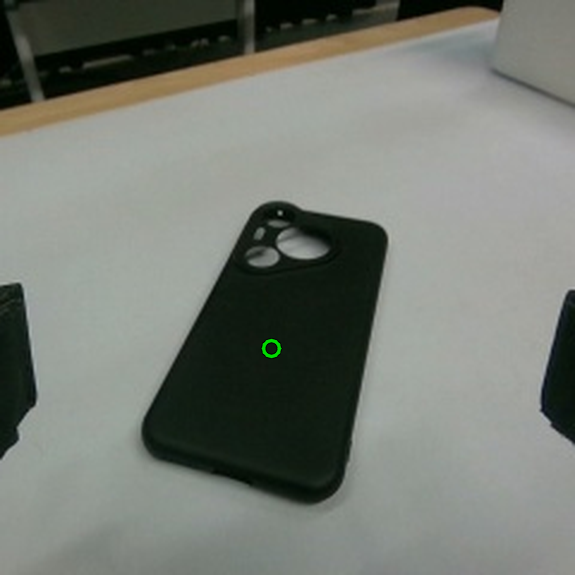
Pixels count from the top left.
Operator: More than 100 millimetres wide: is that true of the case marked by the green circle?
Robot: no
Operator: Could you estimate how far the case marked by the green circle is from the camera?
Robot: 223 millimetres
